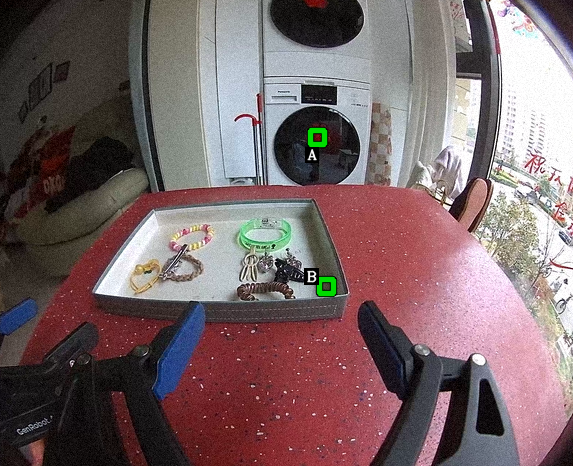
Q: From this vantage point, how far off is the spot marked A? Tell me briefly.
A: Close to 1181 millimeters.
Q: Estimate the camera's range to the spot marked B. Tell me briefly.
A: Depth: 250 millimeters.
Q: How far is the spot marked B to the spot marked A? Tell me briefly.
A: I'd say 1116 millimeters.
